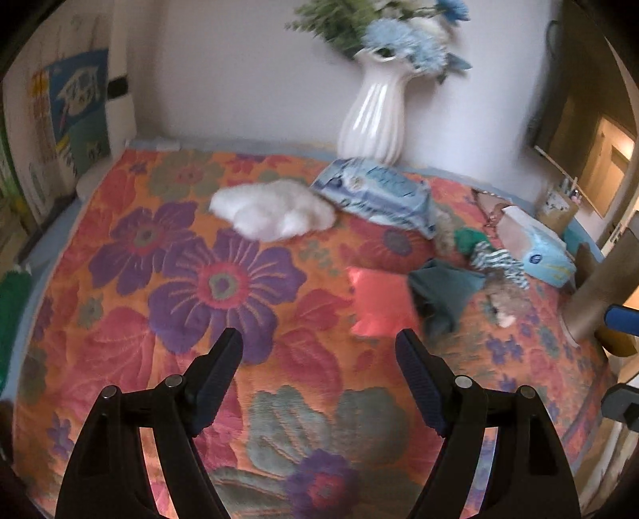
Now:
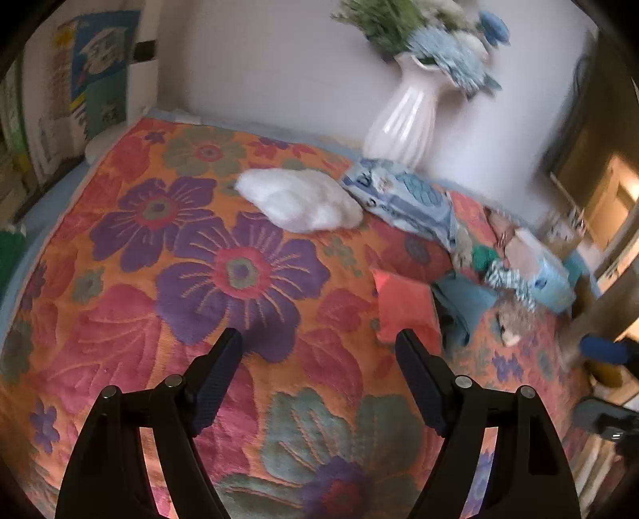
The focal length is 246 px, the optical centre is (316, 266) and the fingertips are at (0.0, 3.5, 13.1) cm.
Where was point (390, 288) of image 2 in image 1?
[364, 283]
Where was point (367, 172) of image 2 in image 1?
[338, 173]
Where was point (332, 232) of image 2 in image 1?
[306, 237]
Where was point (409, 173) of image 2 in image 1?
[381, 167]
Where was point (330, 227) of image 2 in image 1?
[299, 233]
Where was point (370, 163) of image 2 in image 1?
[343, 164]
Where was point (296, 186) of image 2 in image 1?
[262, 199]
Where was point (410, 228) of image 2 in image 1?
[387, 221]
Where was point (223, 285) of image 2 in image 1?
[207, 298]
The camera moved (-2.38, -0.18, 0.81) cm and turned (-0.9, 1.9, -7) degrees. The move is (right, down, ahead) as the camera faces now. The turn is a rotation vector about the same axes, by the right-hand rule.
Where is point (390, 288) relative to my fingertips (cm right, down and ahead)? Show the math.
Match in image 1: (364, 283)
Lens distortion: small
Without the rotation = (364, 283) rotated by (0.9, -1.9, 7) degrees = (353, 284)
Parallax in x = 353 - 390 = -37 px
Pixels from centre = 353 - 316 = 37 px
Depth = (focal length × move right - pixels from centre × move ahead) / parallax = (246 × (-2.38) - 37 × 0.81) / (-37) = (-585.48 - 29.97) / (-37) = -615.45 / (-37) = 16.6 cm
Right of the camera = (x - centre x) × depth / focal length = (390 - 316) × 16.6 / 246 = 5.0 cm
Down from the camera = (y - centre y) × depth / focal length = (288 - 266) × 16.6 / 246 = 1.5 cm
From the fingertips = (right, down, depth) - fingertips = (5.0, 1.5, 16.6) - (0.0, 3.5, 13.1) = (5.0, -2.0, 3.5) cm
Between the fingers? no
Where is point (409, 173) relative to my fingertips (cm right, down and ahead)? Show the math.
Match in image 1: (381, 167)
Lens distortion: too large to triangulate
Depth ≈ 22.6 cm
Right of the camera ≈ 9.4 cm
Down from the camera ≈ -9.6 cm
From the fingertips = (right, down, depth) - fingertips = (9.4, -9.6, 22.6) - (0.0, 3.5, 13.1) = (9.4, -13.1, 9.5) cm
Between the fingers? no
